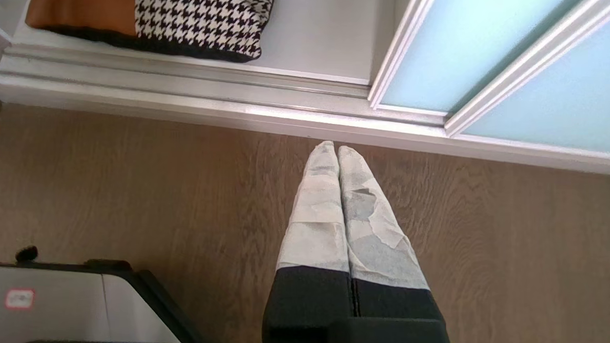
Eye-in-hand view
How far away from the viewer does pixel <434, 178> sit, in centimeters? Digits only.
72.4
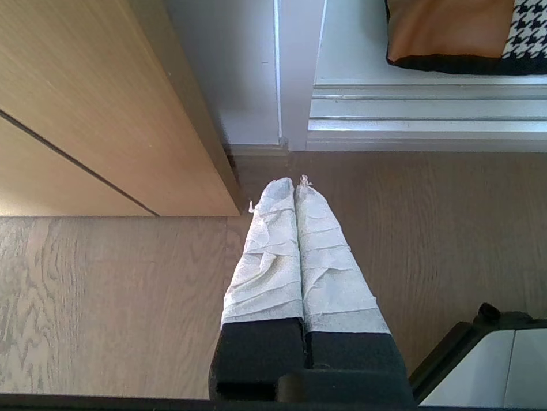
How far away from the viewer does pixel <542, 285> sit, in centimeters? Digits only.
68.1
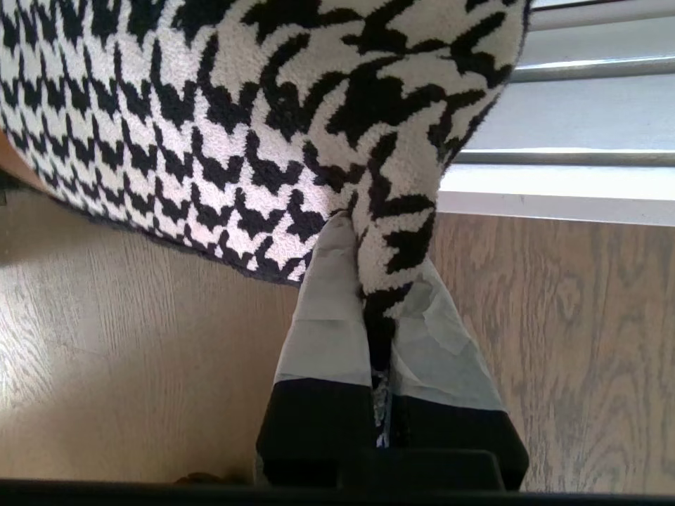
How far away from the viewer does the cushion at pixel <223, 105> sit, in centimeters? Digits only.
12.7
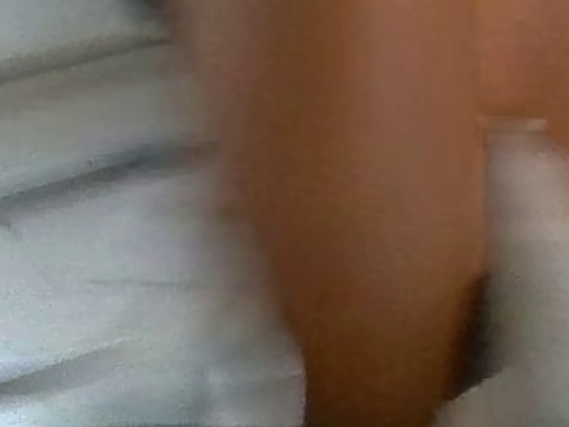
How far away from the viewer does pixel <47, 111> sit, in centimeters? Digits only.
22.6
